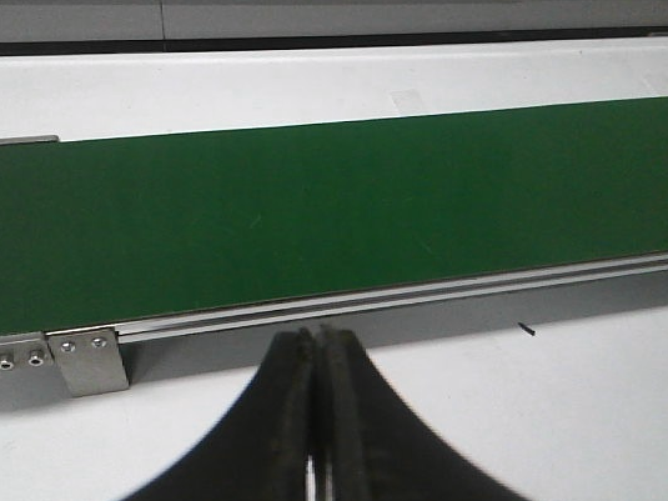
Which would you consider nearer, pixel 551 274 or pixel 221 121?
pixel 551 274

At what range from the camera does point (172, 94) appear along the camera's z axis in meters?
0.556

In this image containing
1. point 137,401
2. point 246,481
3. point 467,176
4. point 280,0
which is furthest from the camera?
point 280,0

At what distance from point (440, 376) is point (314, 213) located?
135 millimetres

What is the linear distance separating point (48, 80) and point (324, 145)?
0.290m

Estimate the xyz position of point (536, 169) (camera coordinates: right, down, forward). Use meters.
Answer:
(0.144, -0.058, 0.443)

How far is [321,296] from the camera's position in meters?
0.352

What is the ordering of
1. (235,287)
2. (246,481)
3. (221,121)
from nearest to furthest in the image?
(246,481) < (235,287) < (221,121)

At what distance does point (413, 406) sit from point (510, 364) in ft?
0.250

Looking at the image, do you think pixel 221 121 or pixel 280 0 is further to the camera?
pixel 280 0

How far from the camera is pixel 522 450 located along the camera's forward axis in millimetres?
382

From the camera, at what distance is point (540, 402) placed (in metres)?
0.403

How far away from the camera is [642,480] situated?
1.242ft

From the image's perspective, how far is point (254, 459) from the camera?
7.4 cm

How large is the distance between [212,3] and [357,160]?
0.844 feet

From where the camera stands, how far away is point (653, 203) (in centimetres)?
43.2

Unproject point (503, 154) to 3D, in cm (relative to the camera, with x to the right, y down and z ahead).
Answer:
(12.3, -7.0, 44.8)

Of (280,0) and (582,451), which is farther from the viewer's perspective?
(280,0)

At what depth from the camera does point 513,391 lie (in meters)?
0.406

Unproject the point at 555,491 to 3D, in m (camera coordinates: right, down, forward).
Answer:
(0.128, 0.140, 0.368)

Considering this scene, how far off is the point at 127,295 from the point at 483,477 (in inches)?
11.61

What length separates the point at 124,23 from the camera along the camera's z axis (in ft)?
1.865

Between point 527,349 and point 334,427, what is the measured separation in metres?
0.366
